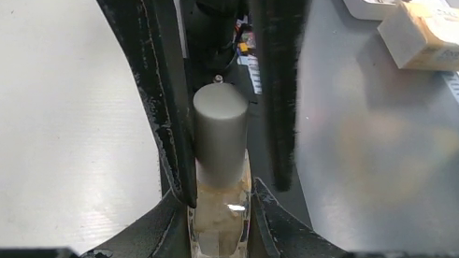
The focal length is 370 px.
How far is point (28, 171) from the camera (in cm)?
37.5
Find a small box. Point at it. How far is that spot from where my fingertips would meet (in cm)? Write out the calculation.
Where the fingertips would meet: pixel (220, 185), depth ≈ 14.9 cm
Small box: pixel (432, 35), depth ≈ 55.8 cm
Forward = object depth − fingertip depth = 55.8 − 14.9 = 40.9 cm
Right of the fingertips ≈ 32.1 cm
Down from the fingertips ≈ -18.3 cm
Distance = √(forward² + right² + down²) = √(40.9² + 32.1² + (-18.3)²) = 55.1 cm
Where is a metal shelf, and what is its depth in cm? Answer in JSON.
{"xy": [372, 147], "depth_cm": 51.0}
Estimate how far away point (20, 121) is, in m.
0.402
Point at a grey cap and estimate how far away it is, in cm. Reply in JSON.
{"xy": [221, 132], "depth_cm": 9.8}
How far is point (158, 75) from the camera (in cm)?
8.8
